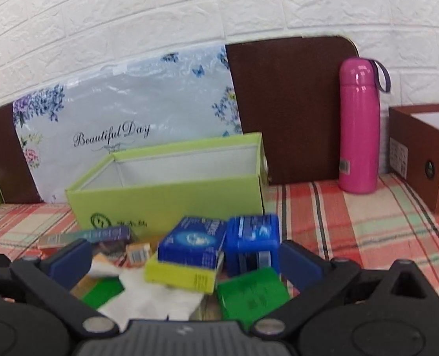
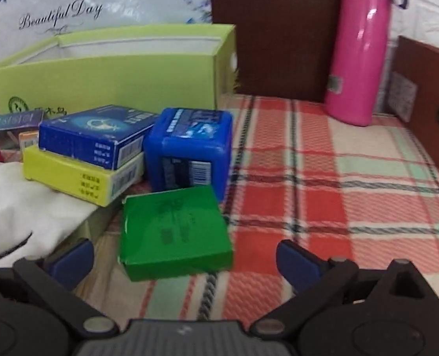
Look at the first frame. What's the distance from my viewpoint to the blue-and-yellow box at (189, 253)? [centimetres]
around 25.6 cm

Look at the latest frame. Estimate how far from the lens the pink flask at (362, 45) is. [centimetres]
around 27.4 cm

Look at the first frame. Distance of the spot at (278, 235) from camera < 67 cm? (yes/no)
yes

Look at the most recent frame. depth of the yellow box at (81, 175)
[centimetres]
around 15.3 cm

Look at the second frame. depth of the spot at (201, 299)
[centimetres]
around 15.5 cm

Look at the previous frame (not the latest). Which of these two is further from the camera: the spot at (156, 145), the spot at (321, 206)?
the spot at (156, 145)

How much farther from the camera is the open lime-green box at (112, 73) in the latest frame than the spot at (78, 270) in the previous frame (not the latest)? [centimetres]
12.8 cm

